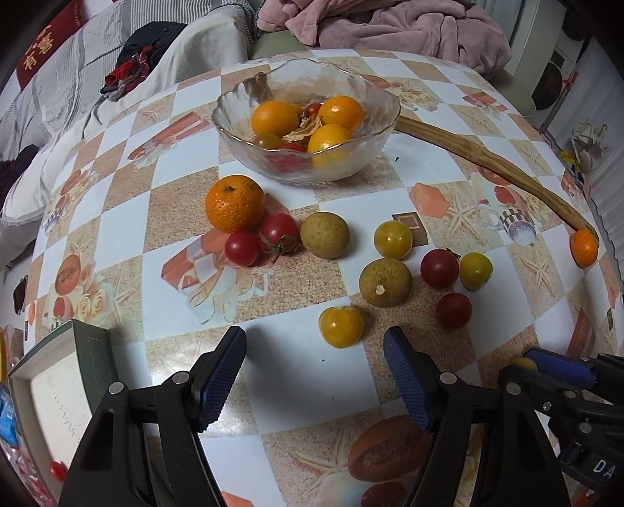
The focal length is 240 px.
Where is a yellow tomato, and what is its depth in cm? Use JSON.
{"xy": [340, 326], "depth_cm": 10.8}
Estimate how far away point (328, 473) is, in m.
0.094
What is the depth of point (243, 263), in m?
0.131
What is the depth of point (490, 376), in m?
0.109
